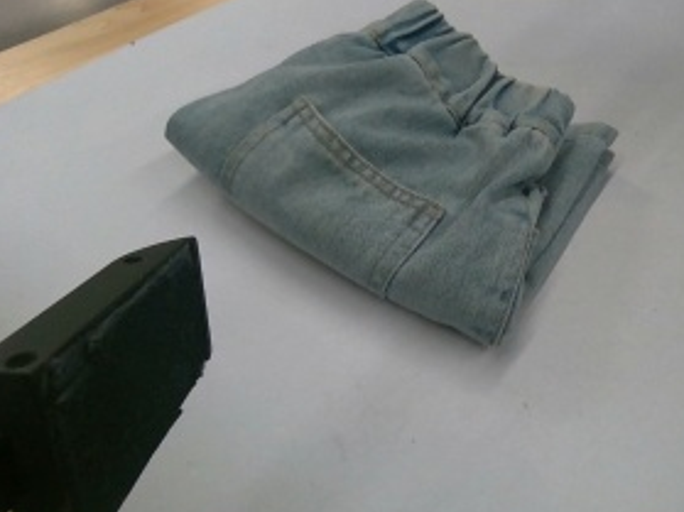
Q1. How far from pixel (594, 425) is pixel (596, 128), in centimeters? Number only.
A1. 17.0

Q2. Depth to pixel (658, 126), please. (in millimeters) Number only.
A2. 326

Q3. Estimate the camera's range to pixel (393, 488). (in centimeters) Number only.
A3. 20.0

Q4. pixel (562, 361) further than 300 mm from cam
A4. No

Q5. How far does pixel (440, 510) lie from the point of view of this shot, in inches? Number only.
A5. 7.6

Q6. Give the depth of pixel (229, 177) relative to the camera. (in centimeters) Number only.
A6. 26.4

